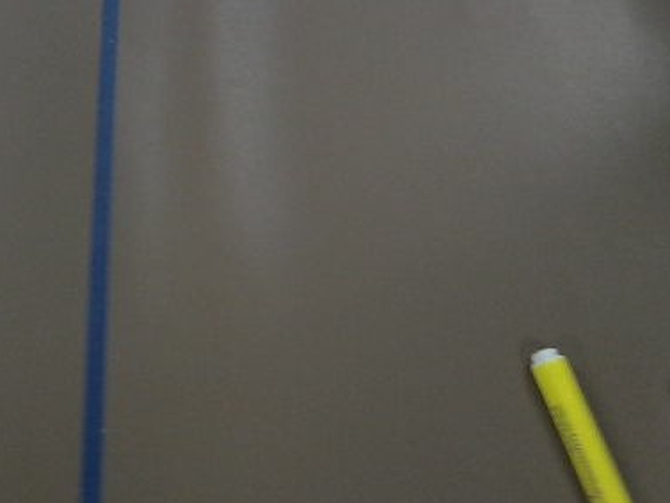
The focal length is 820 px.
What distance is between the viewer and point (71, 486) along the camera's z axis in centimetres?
38.0

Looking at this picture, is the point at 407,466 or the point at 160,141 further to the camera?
the point at 160,141

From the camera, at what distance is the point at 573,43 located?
1.507 ft

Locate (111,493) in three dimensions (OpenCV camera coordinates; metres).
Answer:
(-0.104, 0.112, 0.380)

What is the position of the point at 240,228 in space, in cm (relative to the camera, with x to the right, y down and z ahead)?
(-4.8, -1.2, 42.2)

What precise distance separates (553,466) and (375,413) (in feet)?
0.269

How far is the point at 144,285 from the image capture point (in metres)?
0.411

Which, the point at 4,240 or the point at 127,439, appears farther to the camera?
the point at 4,240

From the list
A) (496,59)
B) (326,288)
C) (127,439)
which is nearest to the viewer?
(127,439)

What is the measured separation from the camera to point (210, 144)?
1.429 feet

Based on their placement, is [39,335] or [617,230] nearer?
[39,335]

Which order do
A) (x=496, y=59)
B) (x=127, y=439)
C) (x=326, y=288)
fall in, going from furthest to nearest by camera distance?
(x=496, y=59)
(x=326, y=288)
(x=127, y=439)

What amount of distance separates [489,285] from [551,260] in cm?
3.4

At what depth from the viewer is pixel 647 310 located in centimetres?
41.5

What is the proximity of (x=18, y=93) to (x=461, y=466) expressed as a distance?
0.993 ft

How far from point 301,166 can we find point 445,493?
174mm

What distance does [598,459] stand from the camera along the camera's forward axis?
1.264 feet

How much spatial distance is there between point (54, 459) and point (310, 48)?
0.252 metres

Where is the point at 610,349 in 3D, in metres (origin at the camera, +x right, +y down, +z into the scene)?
(0.129, 0.046, 0.409)

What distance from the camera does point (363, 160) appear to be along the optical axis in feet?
1.428

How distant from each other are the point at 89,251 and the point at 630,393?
0.270 meters

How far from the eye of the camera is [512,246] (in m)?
0.423

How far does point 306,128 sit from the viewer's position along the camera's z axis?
1.444 feet
